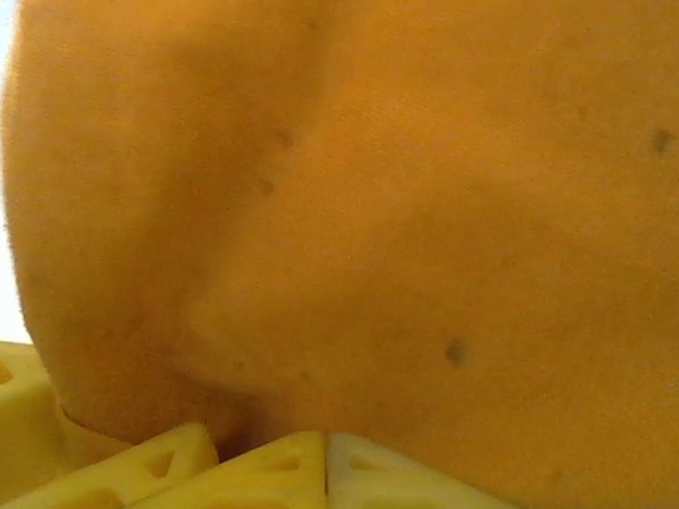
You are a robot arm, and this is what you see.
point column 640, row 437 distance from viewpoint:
6.8 centimetres
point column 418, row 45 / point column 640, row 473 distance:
5.8 centimetres
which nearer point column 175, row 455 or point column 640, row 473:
point column 640, row 473
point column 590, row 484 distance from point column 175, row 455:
5.9 centimetres
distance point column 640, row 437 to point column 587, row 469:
0.8 centimetres
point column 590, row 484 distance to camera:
7.1 centimetres
